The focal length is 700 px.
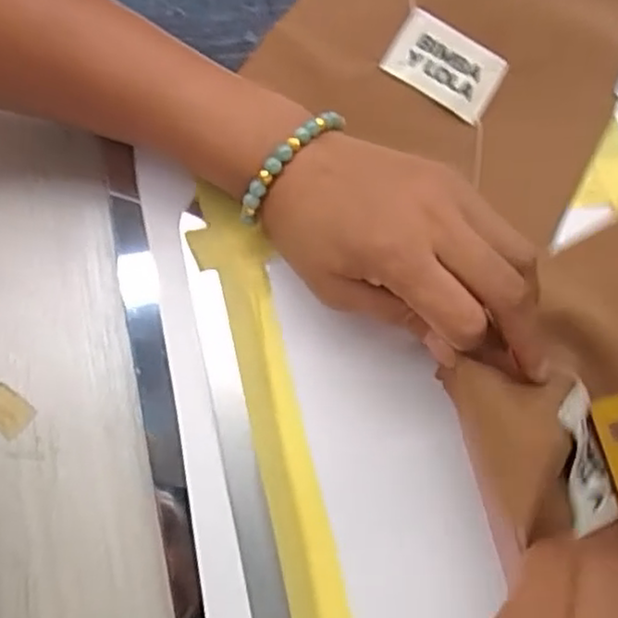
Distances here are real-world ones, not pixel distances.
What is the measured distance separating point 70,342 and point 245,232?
0.333 feet

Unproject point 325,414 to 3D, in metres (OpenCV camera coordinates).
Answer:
(0.008, 0.049, 0.332)

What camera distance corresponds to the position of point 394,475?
1.066 ft

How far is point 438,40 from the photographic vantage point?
372 millimetres

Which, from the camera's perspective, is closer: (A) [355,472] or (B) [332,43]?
(A) [355,472]

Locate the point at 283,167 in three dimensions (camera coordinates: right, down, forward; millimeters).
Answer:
(-11, -63, 310)

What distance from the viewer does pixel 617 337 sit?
0.351 meters

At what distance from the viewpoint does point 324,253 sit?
0.960 feet

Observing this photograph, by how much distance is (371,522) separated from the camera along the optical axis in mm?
320

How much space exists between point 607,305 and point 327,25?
21.3 centimetres

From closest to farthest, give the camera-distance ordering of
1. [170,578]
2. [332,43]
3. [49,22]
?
[49,22] < [170,578] < [332,43]

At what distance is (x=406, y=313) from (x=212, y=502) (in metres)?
0.129

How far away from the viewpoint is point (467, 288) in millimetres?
275

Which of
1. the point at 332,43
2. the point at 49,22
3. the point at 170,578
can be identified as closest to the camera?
the point at 49,22

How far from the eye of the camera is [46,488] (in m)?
0.330

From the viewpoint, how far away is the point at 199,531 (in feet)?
1.080

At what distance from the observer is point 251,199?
0.319m

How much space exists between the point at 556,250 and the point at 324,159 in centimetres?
13.1

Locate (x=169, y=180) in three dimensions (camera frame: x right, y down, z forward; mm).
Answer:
(-69, -64, 348)

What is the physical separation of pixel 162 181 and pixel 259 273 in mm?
68

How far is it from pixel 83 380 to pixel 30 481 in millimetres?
51

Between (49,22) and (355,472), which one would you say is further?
(355,472)
